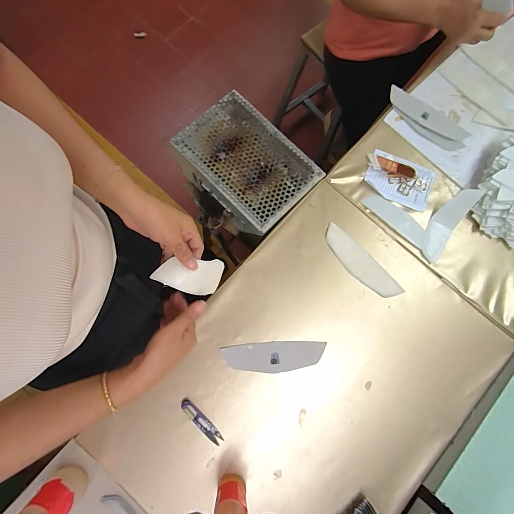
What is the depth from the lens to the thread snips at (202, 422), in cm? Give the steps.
Edge pixels: (182, 399), (221, 441)
Actual span across the view ≈ 10.7 cm
Span in pixels = sqrt((221 - 182)^2 + (441 - 399)^2) = 57 px
Focal length ≈ 290 px
Depth = focal length * actual span / span in pixels = 290 * 10.7 / 57 = 54.4 cm
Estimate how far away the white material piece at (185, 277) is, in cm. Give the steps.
Edge pixels: (151, 275), (221, 278)
Actual span across the view ≈ 10.5 cm
Span in pixels = sqrt((221 - 151)^2 + (278 - 275)^2) = 70 px
Depth = focal length * actual span / span in pixels = 290 * 10.5 / 70 = 43.5 cm
